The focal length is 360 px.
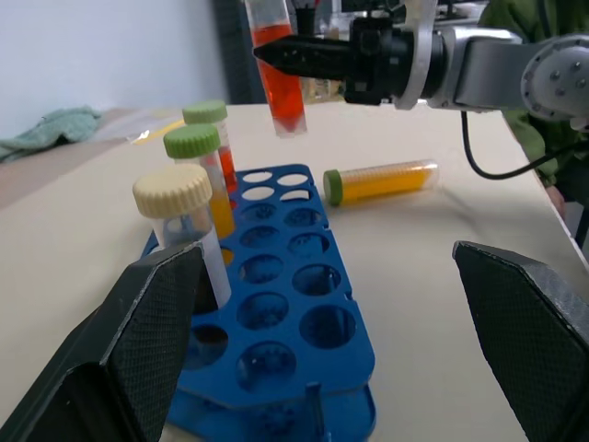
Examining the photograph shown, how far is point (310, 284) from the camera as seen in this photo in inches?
8.58

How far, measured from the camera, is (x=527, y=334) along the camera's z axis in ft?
0.23

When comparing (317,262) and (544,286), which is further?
(317,262)

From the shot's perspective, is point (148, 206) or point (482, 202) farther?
point (482, 202)

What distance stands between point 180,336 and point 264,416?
12.4cm

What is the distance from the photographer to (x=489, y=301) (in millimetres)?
83

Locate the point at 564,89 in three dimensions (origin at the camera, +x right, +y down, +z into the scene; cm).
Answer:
(18.3, -9.0, 24.2)

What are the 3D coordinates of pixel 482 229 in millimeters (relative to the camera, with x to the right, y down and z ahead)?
(162, 6, 309)

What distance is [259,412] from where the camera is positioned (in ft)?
0.60

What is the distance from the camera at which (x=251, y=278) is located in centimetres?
22.7

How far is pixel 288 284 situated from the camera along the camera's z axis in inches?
8.03

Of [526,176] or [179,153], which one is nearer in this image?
[179,153]

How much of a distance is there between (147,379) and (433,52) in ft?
0.92

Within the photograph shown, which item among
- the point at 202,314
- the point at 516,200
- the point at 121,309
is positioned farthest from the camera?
the point at 516,200

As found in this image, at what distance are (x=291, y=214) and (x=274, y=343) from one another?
0.12 m

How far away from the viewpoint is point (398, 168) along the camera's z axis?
1.220 ft

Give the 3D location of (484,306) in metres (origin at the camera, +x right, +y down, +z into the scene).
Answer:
(0.045, 0.020, 0.085)

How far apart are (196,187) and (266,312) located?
0.08m

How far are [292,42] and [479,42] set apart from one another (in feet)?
0.43

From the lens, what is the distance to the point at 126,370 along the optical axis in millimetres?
61

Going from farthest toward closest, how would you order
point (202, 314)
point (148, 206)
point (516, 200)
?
point (516, 200) > point (202, 314) > point (148, 206)

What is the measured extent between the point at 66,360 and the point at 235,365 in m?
0.12

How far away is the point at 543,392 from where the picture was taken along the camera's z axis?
6.6 centimetres
